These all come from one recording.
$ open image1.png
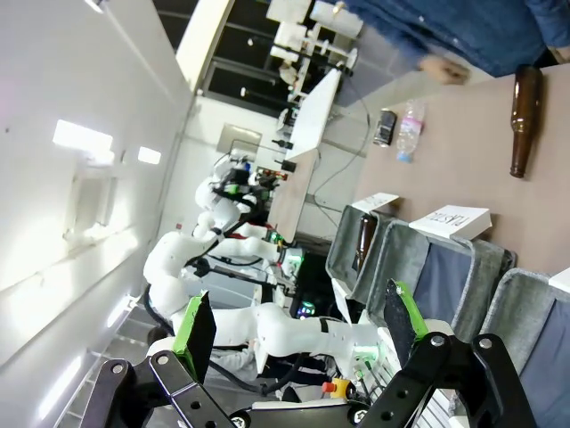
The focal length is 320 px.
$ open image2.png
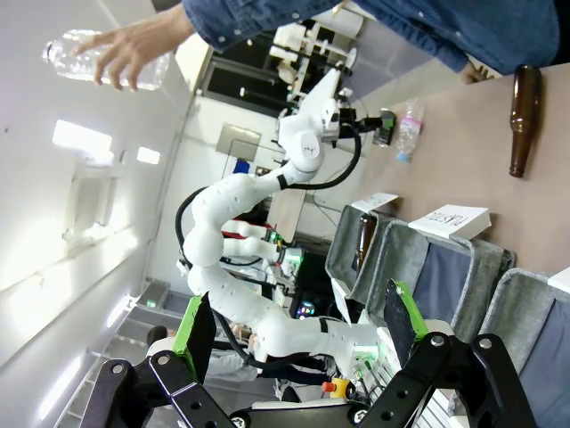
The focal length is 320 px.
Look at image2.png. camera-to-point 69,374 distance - 271 cm
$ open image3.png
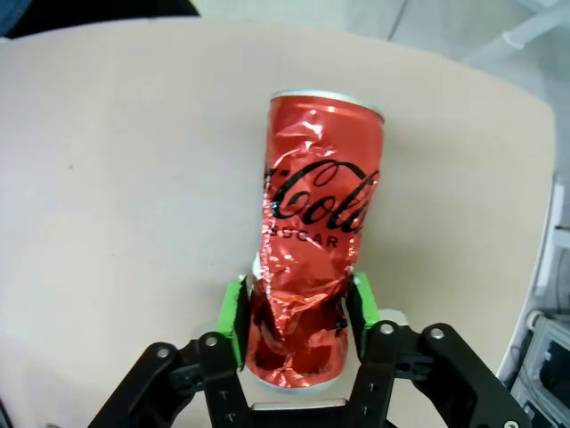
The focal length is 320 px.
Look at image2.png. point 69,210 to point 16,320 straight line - 113 cm
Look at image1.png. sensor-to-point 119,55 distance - 278 cm
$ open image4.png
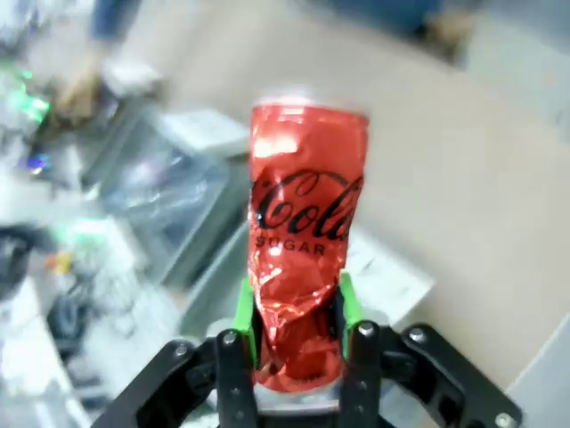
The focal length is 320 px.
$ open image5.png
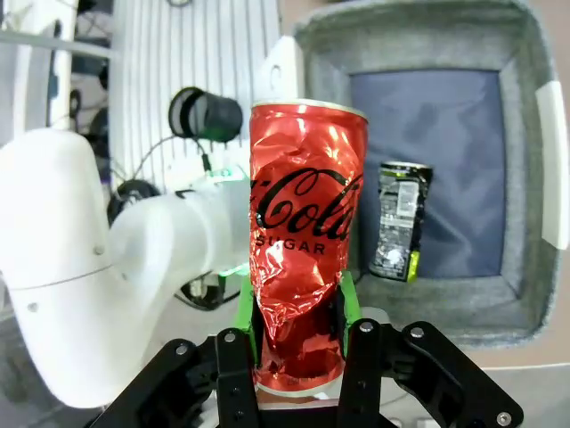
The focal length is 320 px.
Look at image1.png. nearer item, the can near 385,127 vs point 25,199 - the can near 385,127
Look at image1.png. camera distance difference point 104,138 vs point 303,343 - 205 cm
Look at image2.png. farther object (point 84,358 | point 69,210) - point 84,358
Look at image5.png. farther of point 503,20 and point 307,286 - point 503,20
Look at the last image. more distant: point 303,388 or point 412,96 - point 412,96
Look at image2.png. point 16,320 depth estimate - 179 cm
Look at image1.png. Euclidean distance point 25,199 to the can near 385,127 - 239 cm
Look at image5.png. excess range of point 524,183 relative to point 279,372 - 10 cm
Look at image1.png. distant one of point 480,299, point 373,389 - point 373,389
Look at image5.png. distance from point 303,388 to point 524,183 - 26 cm
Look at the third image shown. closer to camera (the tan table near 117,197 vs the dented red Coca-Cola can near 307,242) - the dented red Coca-Cola can
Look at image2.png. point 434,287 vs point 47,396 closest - point 434,287
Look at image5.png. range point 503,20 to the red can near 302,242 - 27 cm
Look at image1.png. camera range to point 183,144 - 523 cm
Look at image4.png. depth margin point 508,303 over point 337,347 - 14 cm
